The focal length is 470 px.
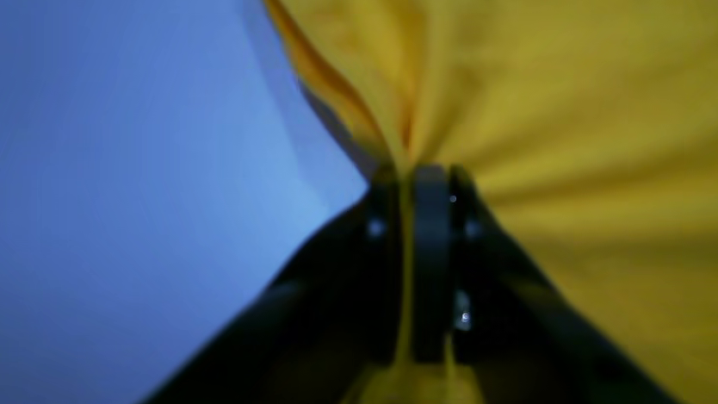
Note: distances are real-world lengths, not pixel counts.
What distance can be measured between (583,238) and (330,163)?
7.3 centimetres

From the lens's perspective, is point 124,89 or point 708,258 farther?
point 124,89

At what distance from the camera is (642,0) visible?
135mm

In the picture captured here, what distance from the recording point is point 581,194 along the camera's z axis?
0.393 feet

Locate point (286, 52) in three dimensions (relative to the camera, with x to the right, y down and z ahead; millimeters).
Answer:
(-21, -45, 146)

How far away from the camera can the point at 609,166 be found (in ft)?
0.397

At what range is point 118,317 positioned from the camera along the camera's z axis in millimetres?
135

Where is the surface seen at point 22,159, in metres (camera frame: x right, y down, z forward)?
(-0.098, -0.012, 0.150)

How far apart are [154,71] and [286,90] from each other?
4.1 cm

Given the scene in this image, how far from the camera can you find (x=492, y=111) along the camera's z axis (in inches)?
5.01

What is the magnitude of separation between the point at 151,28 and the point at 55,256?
7.3cm

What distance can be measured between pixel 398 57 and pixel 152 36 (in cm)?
7.8

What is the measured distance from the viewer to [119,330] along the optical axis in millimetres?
134

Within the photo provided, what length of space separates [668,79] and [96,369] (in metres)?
0.178

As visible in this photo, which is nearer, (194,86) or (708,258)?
(708,258)

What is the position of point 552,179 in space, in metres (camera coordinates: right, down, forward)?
(0.052, -0.006, 0.121)

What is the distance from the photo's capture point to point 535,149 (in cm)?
12.4

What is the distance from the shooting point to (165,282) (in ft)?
0.445

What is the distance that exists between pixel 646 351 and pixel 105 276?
0.148 metres

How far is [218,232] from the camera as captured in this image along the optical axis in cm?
13.7
